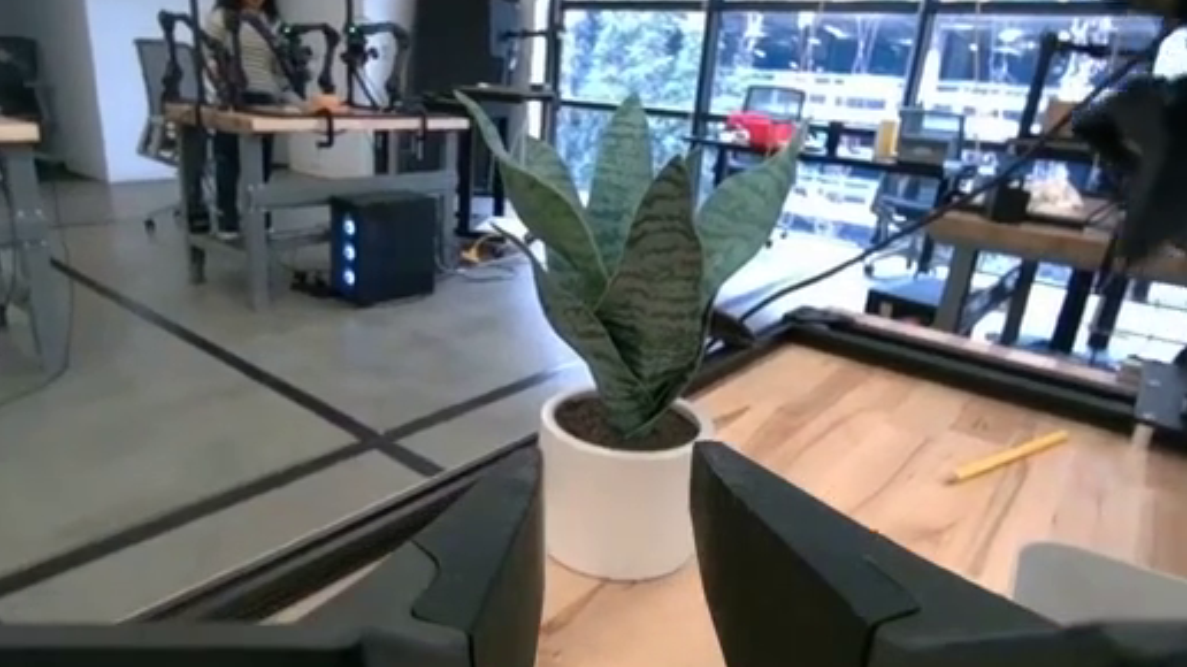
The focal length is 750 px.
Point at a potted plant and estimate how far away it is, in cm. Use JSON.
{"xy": [642, 251], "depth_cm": 32.3}
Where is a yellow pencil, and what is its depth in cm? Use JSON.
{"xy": [1015, 454], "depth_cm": 57.6}
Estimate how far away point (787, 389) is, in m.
0.679
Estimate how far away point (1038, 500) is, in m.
0.515
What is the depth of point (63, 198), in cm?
501.0
